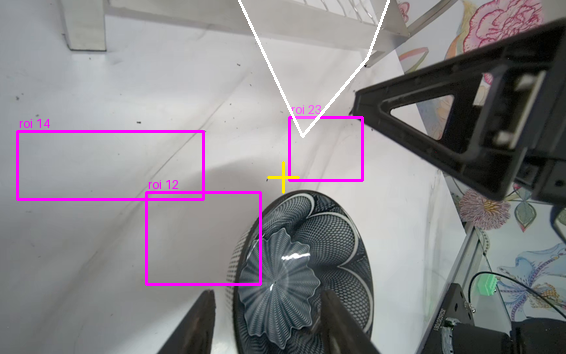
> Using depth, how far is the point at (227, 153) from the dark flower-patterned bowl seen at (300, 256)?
4in
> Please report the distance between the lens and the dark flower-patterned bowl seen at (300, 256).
7in
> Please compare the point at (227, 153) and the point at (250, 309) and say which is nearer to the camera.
The point at (250, 309)
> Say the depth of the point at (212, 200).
7in
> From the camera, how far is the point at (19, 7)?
5in
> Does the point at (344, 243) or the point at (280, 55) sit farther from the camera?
The point at (280, 55)
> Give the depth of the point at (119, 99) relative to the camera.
6in
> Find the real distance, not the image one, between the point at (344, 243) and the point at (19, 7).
10in
